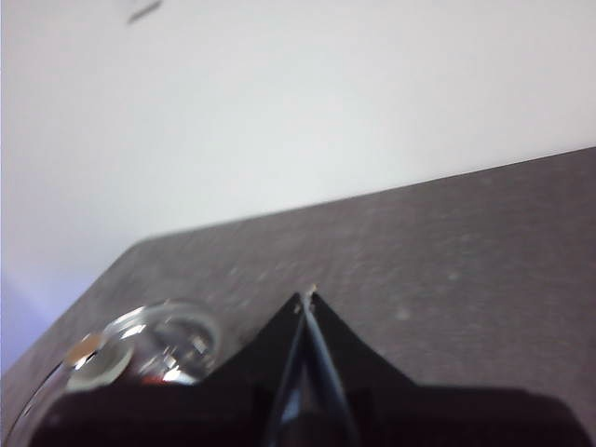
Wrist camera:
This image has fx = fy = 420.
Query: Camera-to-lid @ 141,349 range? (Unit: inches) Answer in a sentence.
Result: In camera coordinates, the lid @ 141,349 has a depth of 19.9 inches.
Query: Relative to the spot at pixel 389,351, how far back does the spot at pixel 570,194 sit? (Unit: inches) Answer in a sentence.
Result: Along the optical axis, the spot at pixel 570,194 is offset behind the spot at pixel 389,351 by 3.8 inches.
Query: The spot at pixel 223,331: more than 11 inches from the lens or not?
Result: Yes.
